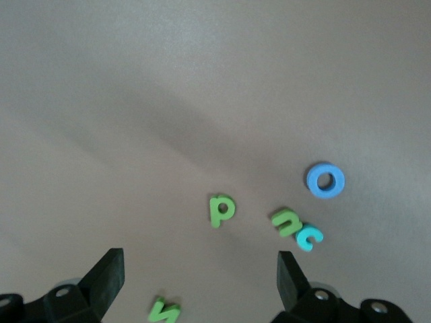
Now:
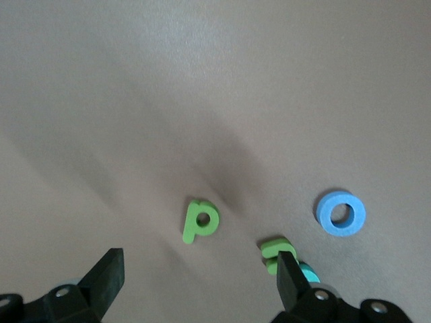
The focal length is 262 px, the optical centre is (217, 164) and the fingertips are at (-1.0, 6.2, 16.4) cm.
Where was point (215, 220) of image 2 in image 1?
[232, 206]
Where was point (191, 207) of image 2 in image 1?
[212, 201]
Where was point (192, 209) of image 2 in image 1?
[213, 202]
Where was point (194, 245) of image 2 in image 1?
[221, 228]
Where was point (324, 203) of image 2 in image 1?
[310, 175]
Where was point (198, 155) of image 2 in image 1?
[208, 156]
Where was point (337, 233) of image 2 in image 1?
[325, 196]
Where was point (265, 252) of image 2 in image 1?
[275, 221]
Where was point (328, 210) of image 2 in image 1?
[314, 180]
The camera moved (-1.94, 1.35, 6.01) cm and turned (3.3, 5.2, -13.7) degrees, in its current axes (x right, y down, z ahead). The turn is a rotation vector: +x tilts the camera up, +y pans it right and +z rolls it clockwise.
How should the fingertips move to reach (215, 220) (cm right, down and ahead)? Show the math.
In image 1: (232, 206)
Lens distortion: small
Corrected for the turn = (232, 206) rotated by (-3.3, -5.2, 13.7) degrees = (196, 221)
Disparity in x = 196 − 215 = -19 px
Pixels from centre = 196 − 217 = -21 px
Depth = (focal length × move right − pixels from centre × move ahead) / disparity = (262 × (-1.94) − (-21) × 6.01) / (-19) = (-508.28 − (-126.21)) / (-19) = -382.07 / (-19) = 20.1 cm
Right of the camera = (x − centre x) × depth / focal length = (215 − 217) × 20.1 / 262 = -0.2 cm
Down from the camera = (y − centre y) × depth / focal length = (220 − 164) × 20.1 / 262 = 4.3 cm
From the fingertips = (right, down, depth) − fingertips = (-0.2, 4.3, 20.1) − (-1.0, 6.2, 16.4) = (0.8, -1.9, 3.7) cm
Is that point where the fingertips would close? no
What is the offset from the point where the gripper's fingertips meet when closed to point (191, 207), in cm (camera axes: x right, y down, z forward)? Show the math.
In image 1: (212, 201)
Lens distortion: small, but the shift is too small to rely on once the turn is undone
Estimated depth ≈ 19.2 cm
Right of the camera = (x − centre x) × depth / focal length = (191 − 217) × 19.2 / 262 = -1.9 cm
Down from the camera = (y − centre y) × depth / focal length = (207 − 164) × 19.2 / 262 = 3.2 cm
From the fingertips = (right, down, depth) − fingertips = (-1.9, 3.2, 19.2) − (-1.0, 6.2, 16.4) = (-0.9, -3.0, 2.8) cm
Is that point where the fingertips would close? no
